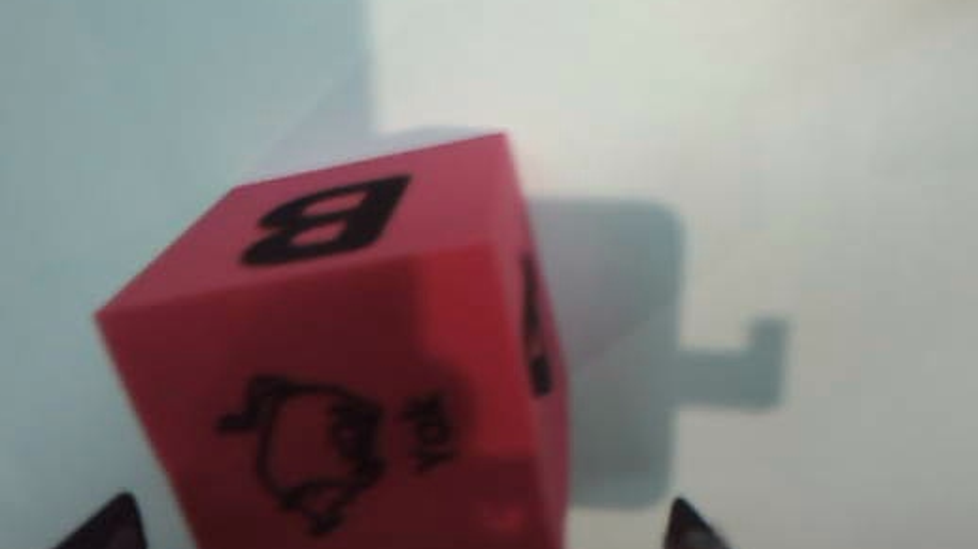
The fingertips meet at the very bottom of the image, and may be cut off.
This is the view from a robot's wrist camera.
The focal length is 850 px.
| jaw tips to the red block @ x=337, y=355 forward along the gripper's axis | 1.4 cm. |
